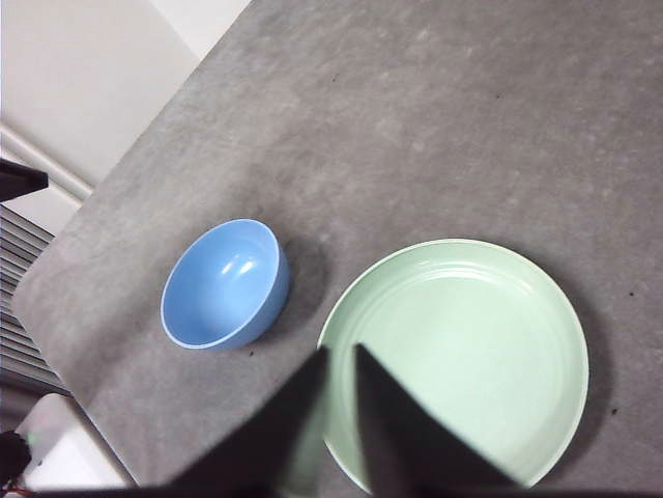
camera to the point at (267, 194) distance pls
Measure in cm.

approximately 56.4 centimetres

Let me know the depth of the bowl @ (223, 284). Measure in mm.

approximately 498 millimetres

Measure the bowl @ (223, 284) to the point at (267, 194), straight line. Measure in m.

approximately 0.128 metres

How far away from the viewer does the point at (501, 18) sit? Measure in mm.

approximately 529 millimetres

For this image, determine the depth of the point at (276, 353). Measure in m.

approximately 0.437 metres

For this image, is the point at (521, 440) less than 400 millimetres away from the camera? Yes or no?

yes

